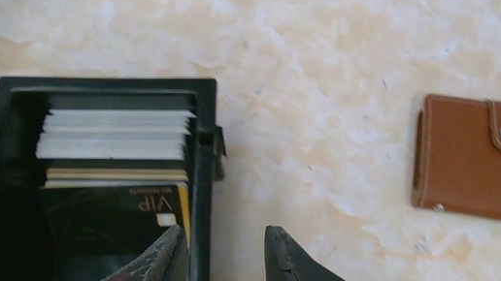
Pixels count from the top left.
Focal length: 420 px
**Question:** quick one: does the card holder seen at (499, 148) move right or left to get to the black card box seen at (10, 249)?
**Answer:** Left.

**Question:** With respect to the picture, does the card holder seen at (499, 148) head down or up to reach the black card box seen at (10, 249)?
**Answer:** Down.

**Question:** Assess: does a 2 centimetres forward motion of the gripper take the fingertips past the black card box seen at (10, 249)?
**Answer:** Nope.

